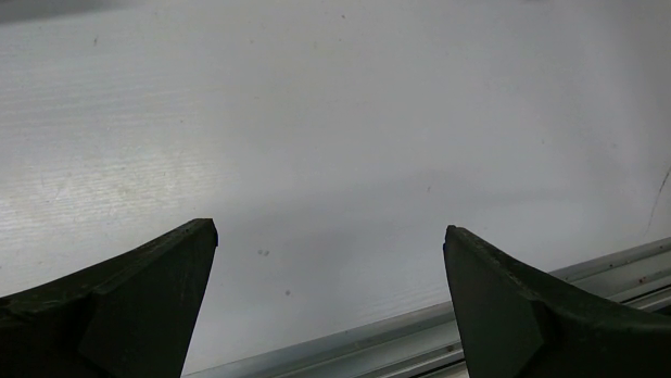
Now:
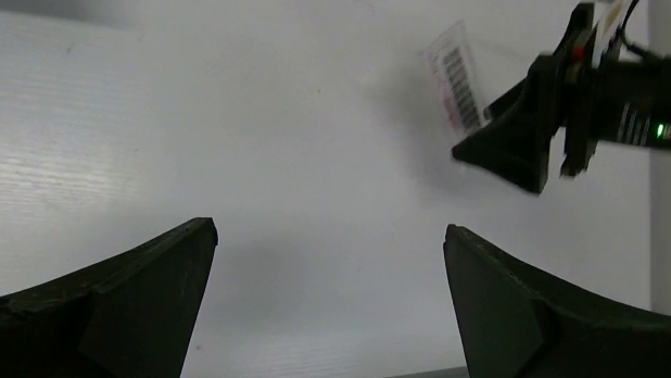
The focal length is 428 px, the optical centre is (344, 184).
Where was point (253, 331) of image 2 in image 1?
[337, 269]
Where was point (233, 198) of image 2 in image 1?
[285, 145]
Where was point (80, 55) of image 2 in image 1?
[107, 44]
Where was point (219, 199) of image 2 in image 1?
[272, 149]
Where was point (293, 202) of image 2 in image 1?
[345, 136]
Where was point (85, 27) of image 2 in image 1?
[103, 15]
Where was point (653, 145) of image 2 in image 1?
moved
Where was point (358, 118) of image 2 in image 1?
[393, 34]
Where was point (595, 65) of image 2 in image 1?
out of view
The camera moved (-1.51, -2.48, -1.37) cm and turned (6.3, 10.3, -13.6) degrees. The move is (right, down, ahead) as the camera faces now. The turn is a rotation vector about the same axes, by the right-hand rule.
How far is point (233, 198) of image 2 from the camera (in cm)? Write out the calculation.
Match in image 1: (285, 145)
Lens distortion: small
Corrected for the turn = (285, 145) rotated by (-6.3, -10.3, 13.6) degrees = (211, 169)
Shift in y = 169 − 198 = -29 px
Pixels from centre = 169 − 184 = -15 px
Depth = (focal length × move down − pixels from centre × move ahead) ÷ shift = (428 × (-2.48) − (-15) × (-1.37)) ÷ (-29) = (-1061.44 − 20.55) ÷ (-29) = -1081.99 ÷ (-29) = 37.3 cm
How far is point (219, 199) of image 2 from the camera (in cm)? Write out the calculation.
Match in image 1: (272, 149)
Lens distortion: small
Corrected for the turn = (272, 149) rotated by (-6.3, -10.3, 13.6) degrees = (196, 169)
Shift in y = 169 − 199 = -30 px
Pixels from centre = 169 − 184 = -15 px
Depth = (focal length × move down − pixels from centre × move ahead) ÷ shift = (428 × (-2.48) − (-15) × (-1.37)) ÷ (-30) = (-1061.44 − 20.55) ÷ (-30) = -1081.99 ÷ (-30) = 36.1 cm
